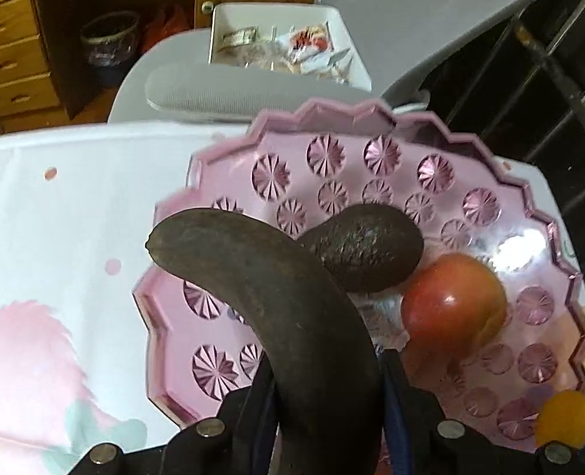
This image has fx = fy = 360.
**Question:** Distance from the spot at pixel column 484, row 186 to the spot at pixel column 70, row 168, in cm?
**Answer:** Roughly 33 centimeters.

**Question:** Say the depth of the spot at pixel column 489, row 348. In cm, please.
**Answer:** About 22 centimeters from the camera.

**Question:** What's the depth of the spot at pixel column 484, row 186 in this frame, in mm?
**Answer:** Estimated at 242 millimeters.

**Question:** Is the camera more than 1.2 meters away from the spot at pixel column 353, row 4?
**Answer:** No.

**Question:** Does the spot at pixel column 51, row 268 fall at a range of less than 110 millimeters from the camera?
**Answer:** No.

